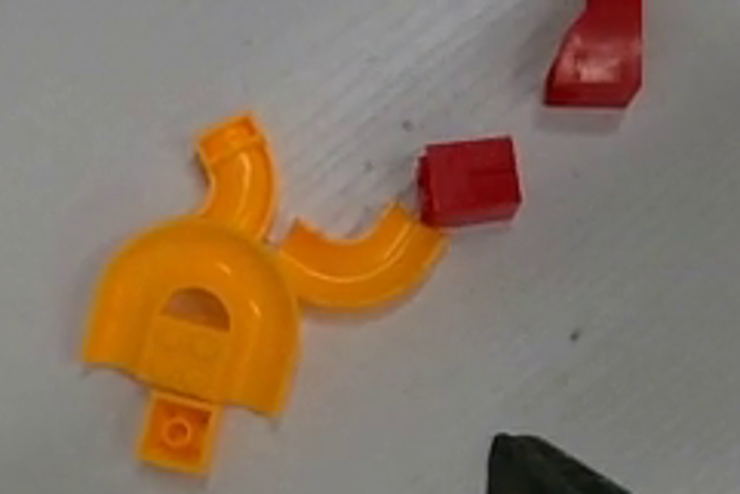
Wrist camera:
will need to grip the tiny red lego @ (468, 182), how wide is it
Tell me briefly.
0.9 in or so.

What's the z-distance of the tiny red lego @ (468, 182) from the camera? Tell me briefly.
10.5 in or so.

